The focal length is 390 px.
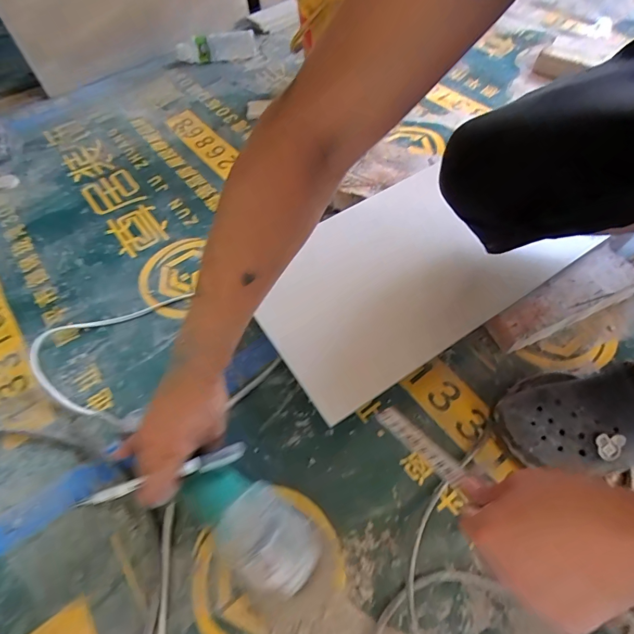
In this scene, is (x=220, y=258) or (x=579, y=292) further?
(x=579, y=292)

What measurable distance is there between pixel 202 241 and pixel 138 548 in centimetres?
46.2

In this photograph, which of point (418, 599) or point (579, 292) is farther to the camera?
point (579, 292)

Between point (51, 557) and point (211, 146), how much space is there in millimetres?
750

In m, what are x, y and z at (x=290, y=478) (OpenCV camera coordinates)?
(-0.031, 0.192, 0.463)

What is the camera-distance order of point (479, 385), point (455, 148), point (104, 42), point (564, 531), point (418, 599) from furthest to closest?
point (104, 42) → point (479, 385) → point (455, 148) → point (418, 599) → point (564, 531)

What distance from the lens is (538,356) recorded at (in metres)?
0.527

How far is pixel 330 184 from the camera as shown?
32.3cm

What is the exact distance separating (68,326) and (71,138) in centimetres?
52.0

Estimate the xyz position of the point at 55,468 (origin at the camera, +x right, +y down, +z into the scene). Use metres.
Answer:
(-0.322, 0.187, 0.479)

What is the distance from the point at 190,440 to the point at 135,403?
0.194 metres

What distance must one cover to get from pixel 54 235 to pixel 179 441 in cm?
54.6

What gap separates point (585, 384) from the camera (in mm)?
439

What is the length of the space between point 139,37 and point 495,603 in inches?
51.07

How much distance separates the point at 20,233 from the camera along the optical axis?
2.306 feet

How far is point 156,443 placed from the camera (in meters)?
0.362

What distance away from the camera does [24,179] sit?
78.7 centimetres

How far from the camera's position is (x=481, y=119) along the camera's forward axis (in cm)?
44.9

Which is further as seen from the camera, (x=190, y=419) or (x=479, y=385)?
(x=479, y=385)

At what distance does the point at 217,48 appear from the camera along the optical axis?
39.06 inches

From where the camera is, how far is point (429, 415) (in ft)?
1.634

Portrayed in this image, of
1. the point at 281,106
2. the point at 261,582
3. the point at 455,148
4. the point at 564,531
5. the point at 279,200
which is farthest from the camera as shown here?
the point at 455,148

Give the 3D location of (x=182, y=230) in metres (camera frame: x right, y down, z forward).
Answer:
(-0.241, -0.155, 0.700)
